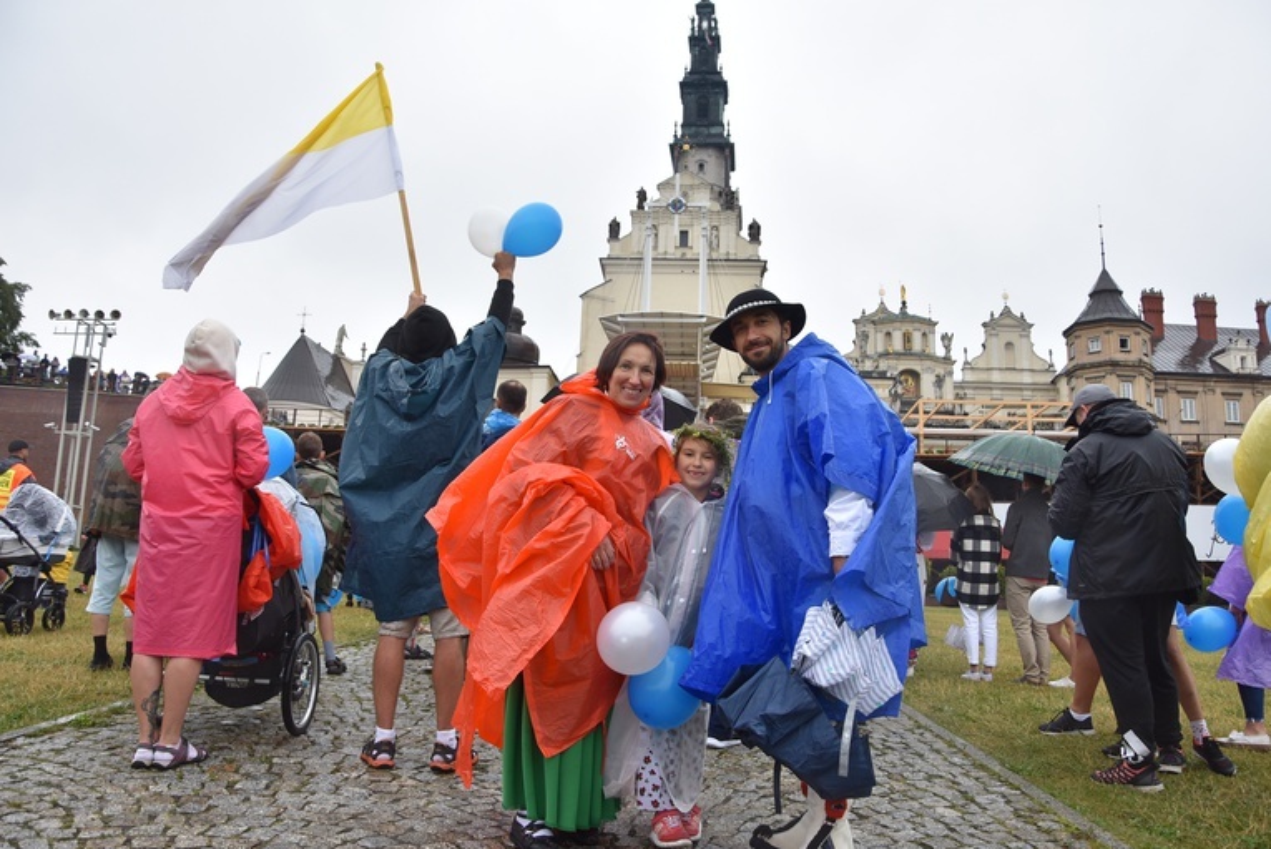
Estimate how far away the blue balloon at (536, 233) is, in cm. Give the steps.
Endpoints: (504, 230), (562, 230)
Real size: about 27.0 cm
Apparent size = 562 - 504 = 58 px
Focal length: about 880 px
Distance from the camera = focal length * real size / apparent size = 880 * 27.0 / 58 = 409.7 cm
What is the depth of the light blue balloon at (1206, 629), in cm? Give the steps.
Endpoints: (1181, 628), (1237, 628)
Real size: about 31.4 cm
Apparent size = 1237 - 1181 = 56 px
Distance from the camera = focal length * real size / apparent size = 880 * 31.4 / 56 = 493.4 cm
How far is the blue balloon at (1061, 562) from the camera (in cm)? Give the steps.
Endpoints: (1069, 539), (1061, 585)
Real size: about 30.6 cm
Apparent size = sqrt((1069 - 1061)^2 + (585 - 539)^2) = 47 px
Distance from the camera = focal length * real size / apparent size = 880 * 30.6 / 47 = 572.9 cm
